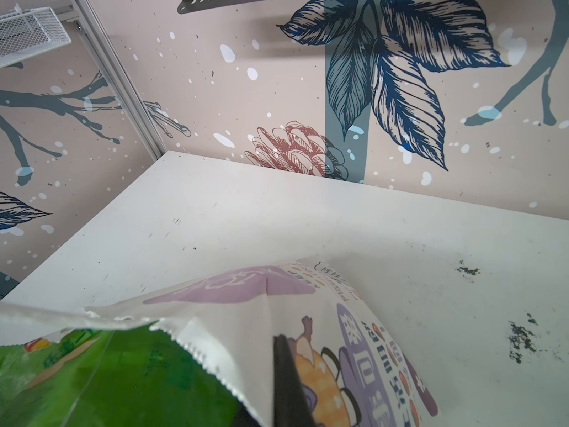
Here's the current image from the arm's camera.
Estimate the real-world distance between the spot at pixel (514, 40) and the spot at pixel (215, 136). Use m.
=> around 0.58 m
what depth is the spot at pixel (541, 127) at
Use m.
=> around 0.36 m
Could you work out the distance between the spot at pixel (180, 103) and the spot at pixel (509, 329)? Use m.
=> around 0.75 m
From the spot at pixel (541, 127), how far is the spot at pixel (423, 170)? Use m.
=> around 0.16 m
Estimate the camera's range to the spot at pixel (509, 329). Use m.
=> around 0.32 m
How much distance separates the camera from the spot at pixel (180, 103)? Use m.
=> around 0.61 m
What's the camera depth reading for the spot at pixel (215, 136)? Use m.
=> around 0.64 m
